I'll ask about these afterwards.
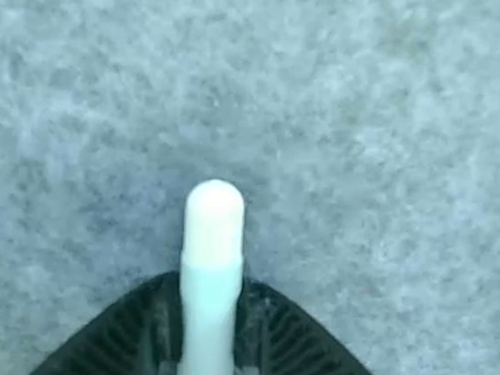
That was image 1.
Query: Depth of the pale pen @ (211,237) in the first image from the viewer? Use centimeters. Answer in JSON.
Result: {"value_cm": 10.7}
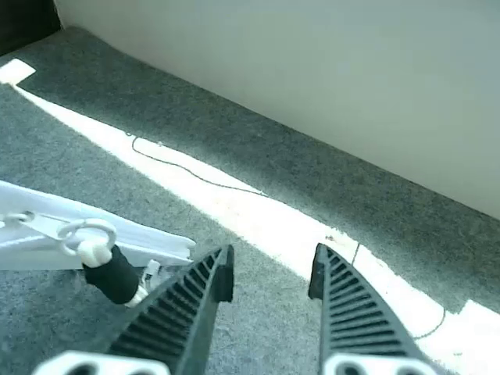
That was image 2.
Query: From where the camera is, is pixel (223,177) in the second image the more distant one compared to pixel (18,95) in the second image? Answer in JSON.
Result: {"value": false}
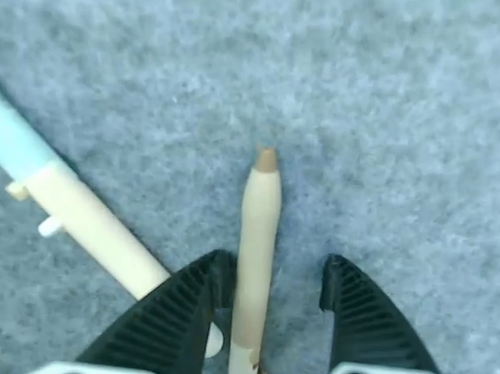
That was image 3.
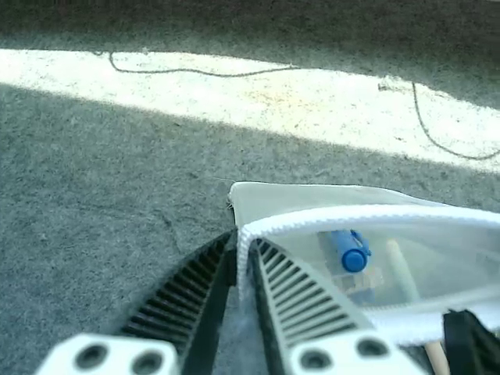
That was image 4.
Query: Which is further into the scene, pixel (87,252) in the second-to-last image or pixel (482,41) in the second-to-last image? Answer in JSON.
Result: {"value": "pixel (87,252) in the second-to-last image"}
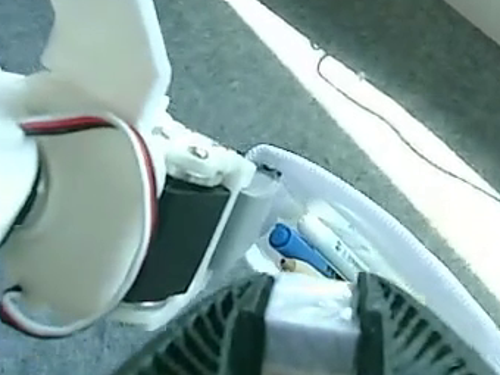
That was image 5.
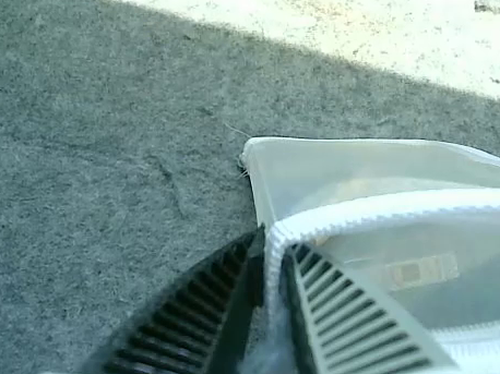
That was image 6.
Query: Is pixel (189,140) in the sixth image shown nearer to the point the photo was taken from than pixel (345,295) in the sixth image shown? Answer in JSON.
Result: {"value": false}
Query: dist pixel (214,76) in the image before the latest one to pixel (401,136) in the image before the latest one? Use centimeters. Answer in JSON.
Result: {"value_cm": 15.2}
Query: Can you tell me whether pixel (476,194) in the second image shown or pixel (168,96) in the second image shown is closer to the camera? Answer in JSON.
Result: {"value": "pixel (476,194) in the second image shown"}
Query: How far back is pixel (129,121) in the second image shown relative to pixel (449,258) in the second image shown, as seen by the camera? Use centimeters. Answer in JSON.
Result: {"value_cm": 10.4}
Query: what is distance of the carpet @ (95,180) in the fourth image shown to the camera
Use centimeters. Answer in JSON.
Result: {"value_cm": 31.1}
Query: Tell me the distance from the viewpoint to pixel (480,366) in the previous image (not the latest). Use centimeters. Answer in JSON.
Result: {"value_cm": 9.3}
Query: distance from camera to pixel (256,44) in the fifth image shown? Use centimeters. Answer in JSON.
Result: {"value_cm": 53.9}
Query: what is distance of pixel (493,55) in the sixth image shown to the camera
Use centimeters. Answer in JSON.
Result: {"value_cm": 32.0}
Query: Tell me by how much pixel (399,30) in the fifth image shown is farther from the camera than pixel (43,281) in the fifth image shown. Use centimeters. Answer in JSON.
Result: {"value_cm": 40.0}
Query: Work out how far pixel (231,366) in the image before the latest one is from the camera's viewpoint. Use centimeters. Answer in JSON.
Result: {"value_cm": 10.4}
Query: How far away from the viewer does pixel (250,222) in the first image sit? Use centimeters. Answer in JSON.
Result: {"value_cm": 11.2}
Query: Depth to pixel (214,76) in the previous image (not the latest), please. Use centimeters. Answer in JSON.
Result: {"value_cm": 51.9}
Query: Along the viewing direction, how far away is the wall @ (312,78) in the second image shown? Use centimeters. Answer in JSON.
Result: {"value_cm": 42.1}
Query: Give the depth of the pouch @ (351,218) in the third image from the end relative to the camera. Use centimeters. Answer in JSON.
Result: {"value_cm": 13.7}
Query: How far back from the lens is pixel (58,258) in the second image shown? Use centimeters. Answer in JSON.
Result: {"value_cm": 18.9}
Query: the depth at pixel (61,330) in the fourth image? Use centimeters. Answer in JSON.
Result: {"value_cm": 27.5}
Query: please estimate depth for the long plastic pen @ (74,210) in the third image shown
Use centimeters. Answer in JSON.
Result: {"value_cm": 10.1}
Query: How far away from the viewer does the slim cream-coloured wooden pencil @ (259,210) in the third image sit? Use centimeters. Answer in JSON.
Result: {"value_cm": 10.2}
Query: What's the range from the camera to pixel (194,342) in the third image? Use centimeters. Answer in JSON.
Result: {"value_cm": 9.1}
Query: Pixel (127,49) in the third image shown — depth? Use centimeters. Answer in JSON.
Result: {"value_cm": 9.1}
